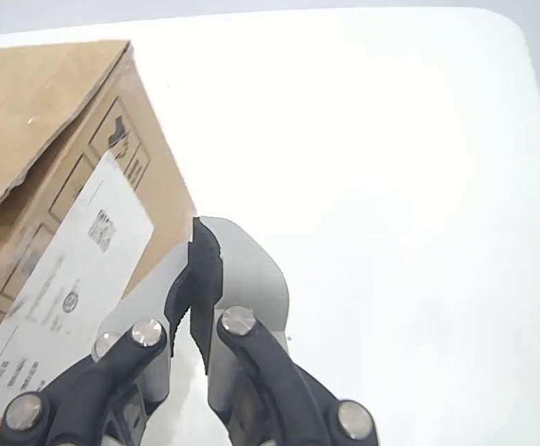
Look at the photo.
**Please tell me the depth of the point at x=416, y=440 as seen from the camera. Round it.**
Approximately 21 cm.

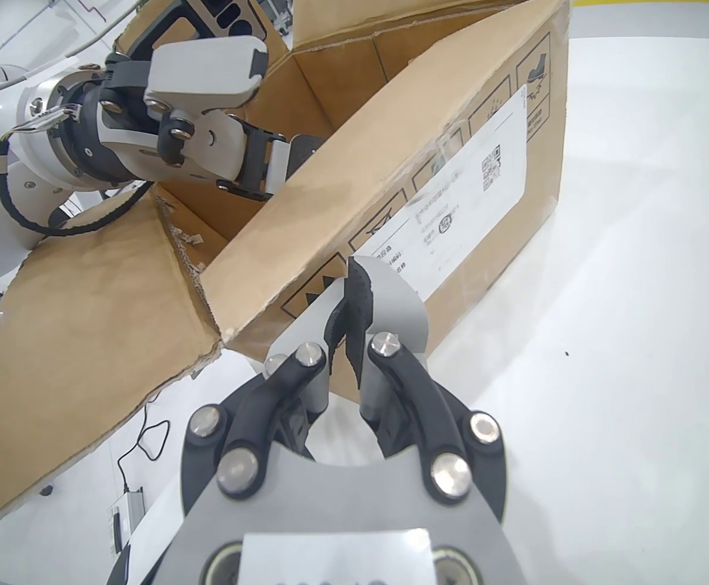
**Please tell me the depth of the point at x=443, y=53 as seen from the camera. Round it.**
Approximately 16 cm.

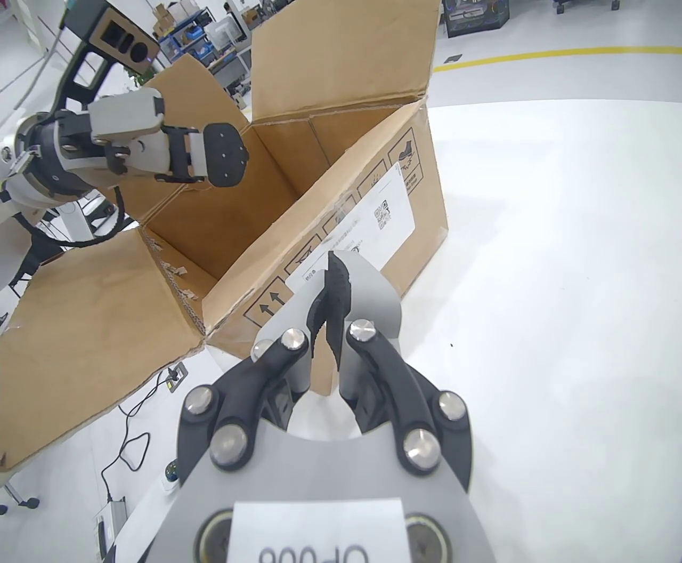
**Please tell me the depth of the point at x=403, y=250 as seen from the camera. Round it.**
Approximately 25 cm.

